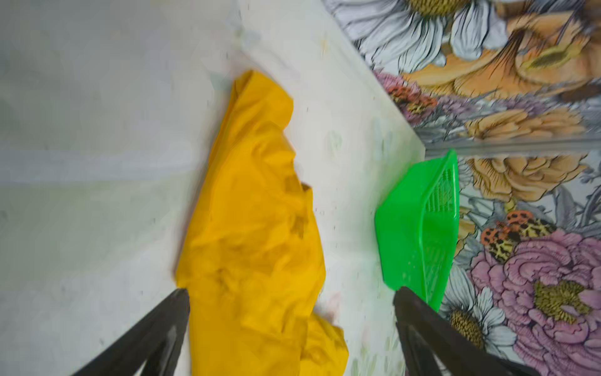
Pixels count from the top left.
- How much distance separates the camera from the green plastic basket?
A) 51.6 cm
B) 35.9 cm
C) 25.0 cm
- B) 35.9 cm
